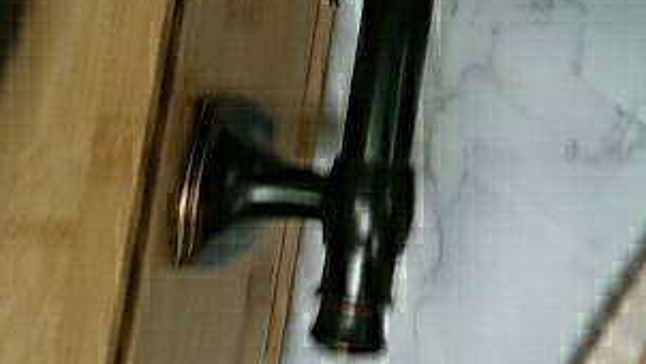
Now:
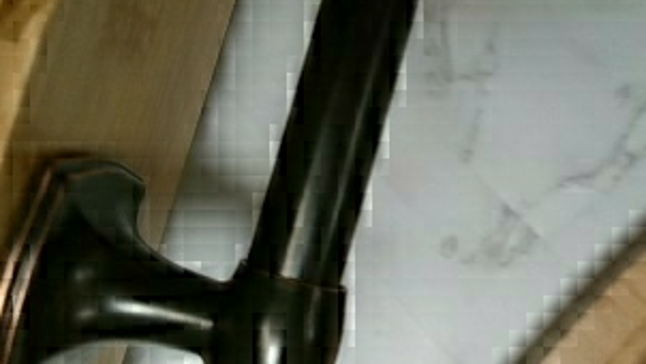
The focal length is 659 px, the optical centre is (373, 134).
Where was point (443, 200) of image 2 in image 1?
[560, 111]
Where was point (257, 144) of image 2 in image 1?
hidden
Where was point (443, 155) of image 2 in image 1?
[554, 72]
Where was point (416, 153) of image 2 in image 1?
[529, 74]
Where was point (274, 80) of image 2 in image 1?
hidden
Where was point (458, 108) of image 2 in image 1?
[562, 29]
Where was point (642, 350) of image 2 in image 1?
out of view
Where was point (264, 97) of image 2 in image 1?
hidden
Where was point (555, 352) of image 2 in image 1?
out of view
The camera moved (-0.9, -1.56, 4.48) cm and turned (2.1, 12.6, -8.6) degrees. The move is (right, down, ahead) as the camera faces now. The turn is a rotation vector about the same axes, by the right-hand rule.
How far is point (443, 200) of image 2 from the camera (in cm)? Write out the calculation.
Same point in image 1: (560, 111)
Lens distortion: small
With the camera's turn undone = (560, 111) rotated by (-2.1, -12.6, 8.6) degrees = (410, 152)
Disparity in y = 152 − 200 = -48 px
Pixels from centre = 152 − 134 = 18 px
Depth = (focal length × move down − pixels from centre × move ahead) / disparity = (659 × (-1.56) − 18 × 4.48) / (-48) = (-1028.04 − 80.64) / (-48) = -1108.68 / (-48) = 23.1 cm
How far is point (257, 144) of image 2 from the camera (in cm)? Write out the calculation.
Same point in image 1: hidden, so can't triangulate
Depth ≈ 23.6 cm
